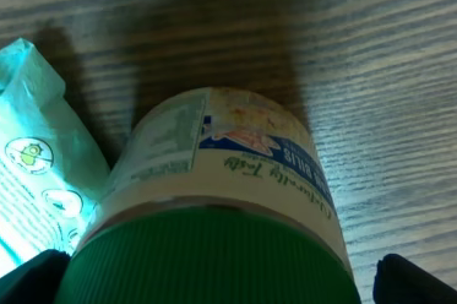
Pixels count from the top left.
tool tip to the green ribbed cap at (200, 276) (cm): 3.2
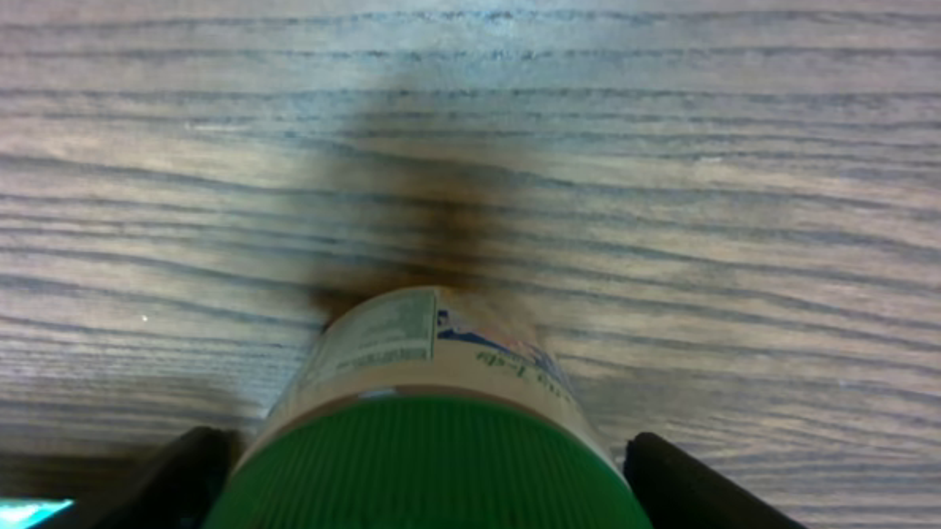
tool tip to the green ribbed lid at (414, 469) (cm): 3.9
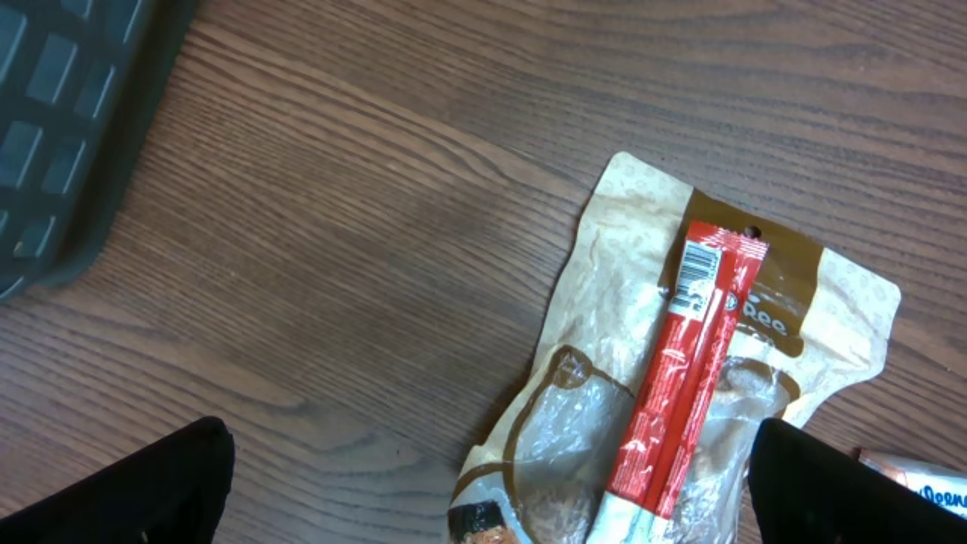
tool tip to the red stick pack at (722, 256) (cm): 16.1
